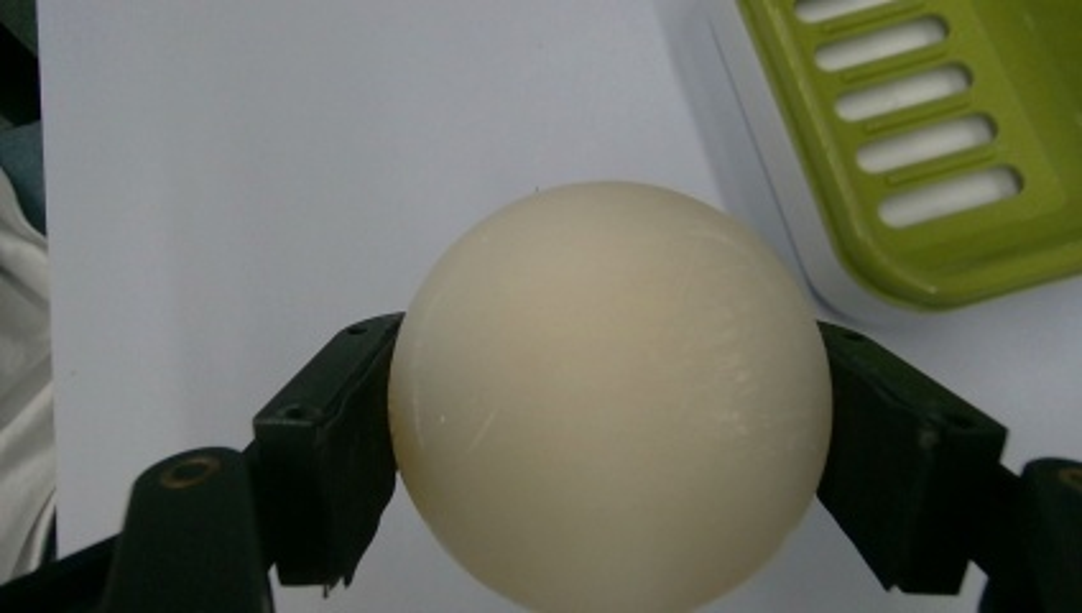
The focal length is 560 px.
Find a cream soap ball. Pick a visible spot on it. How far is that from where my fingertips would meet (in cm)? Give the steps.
Where the fingertips would meet: pixel (583, 349), depth ≈ 11.2 cm
Cream soap ball: pixel (611, 376), depth ≈ 7.1 cm
Forward = object depth - fingertip depth = 7.1 - 11.2 = -4.1 cm
Right of the fingertips ≈ 0.0 cm
Down from the fingertips ≈ 0.1 cm
Total distance = √(forward² + right² + down²) = √((-4.1)² + 0.0² + 0.1²) = 4.1 cm
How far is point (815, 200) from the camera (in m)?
0.14
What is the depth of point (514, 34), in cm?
18.8
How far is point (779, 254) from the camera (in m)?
0.17
